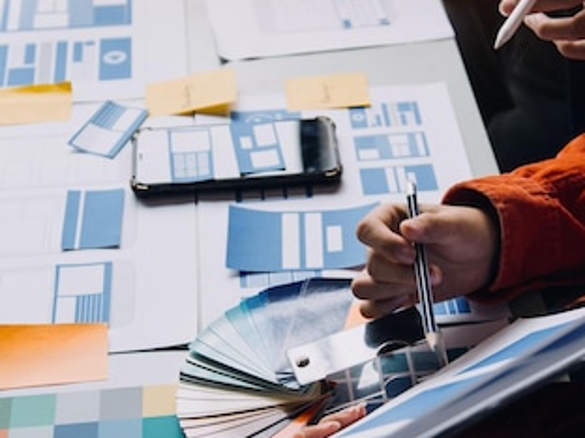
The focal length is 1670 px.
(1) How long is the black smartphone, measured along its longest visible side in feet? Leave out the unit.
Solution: 0.5
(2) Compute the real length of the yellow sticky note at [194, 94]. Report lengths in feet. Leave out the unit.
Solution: 0.2
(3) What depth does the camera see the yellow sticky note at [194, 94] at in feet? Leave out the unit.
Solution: 4.2
